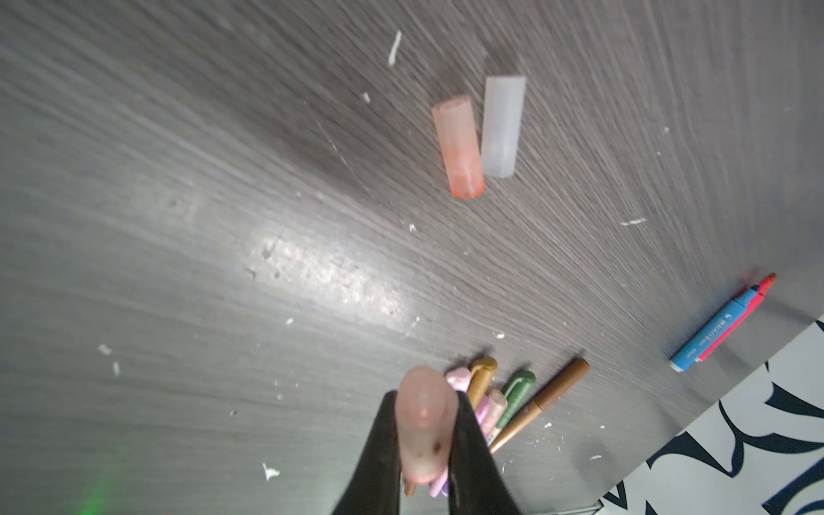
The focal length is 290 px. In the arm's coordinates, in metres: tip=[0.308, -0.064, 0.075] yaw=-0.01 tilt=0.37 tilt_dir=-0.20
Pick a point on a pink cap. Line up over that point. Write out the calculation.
Pink cap: at (421, 428)
Where the gripper would land: (419, 410)
Offset right in the picture ≈ -0.004 m
Offset up in the picture ≈ 0.016 m (measured parallel to the ground, though from here the point appears below the landing spot)
Picture right, in the arm's axes = (cos(yaw), sin(yaw)) = (cos(-0.01), sin(-0.01)) = (1.000, -0.010)
Picture up, in the arm's axes = (-sin(yaw), cos(yaw)) = (0.010, 1.000)
Move = offset right * picture right + offset up * picture up = -0.004 * (1.000, -0.010) + 0.016 * (0.010, 1.000) = (-0.004, 0.016) m
New position = tip + move = (0.308, -0.064) + (-0.004, 0.016) = (0.304, -0.048) m
Length of the move = sqrt((-0.004)^2 + 0.016^2) = 0.016 m
Lined up to begin with (within 0.02 m)? 0.016 < 0.02, so yes
